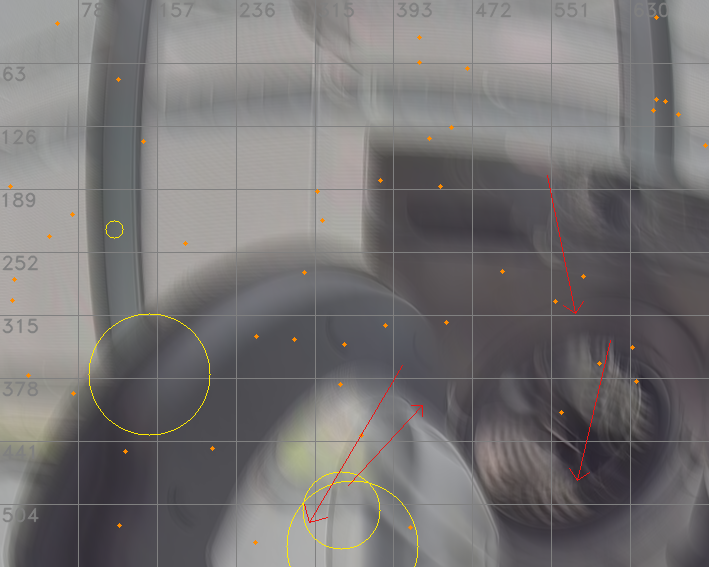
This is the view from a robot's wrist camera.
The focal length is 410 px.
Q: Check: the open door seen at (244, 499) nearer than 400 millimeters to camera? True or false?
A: true
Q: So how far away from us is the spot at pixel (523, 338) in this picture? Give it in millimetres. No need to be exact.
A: 475 millimeters
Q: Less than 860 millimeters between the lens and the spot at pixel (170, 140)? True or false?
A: false
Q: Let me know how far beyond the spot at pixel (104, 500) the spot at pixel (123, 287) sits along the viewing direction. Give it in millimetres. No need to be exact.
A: 970 millimeters
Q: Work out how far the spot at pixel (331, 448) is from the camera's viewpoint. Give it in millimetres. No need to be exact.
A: 233 millimeters
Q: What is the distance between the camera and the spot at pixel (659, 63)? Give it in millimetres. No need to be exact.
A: 917 millimeters
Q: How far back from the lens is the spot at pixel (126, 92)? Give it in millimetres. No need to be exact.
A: 1087 millimeters
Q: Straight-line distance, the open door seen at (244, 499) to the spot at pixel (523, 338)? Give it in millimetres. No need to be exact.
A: 398 millimeters
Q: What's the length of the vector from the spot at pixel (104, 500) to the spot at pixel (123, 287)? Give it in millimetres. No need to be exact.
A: 1124 millimeters
